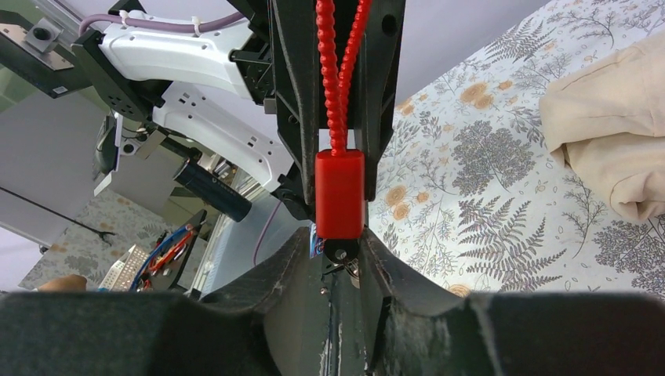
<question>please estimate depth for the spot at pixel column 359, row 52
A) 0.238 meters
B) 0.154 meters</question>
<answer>B</answer>
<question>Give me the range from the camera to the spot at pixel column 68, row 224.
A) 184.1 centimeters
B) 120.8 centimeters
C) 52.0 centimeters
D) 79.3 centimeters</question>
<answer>A</answer>
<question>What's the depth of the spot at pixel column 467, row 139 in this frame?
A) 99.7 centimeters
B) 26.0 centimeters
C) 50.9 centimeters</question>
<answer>C</answer>
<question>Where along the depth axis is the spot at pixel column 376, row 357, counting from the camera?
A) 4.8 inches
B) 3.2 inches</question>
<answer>B</answer>
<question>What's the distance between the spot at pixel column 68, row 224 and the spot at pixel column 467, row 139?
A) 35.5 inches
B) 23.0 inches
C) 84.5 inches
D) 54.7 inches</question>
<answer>C</answer>
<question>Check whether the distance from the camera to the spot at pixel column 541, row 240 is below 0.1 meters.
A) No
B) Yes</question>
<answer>A</answer>
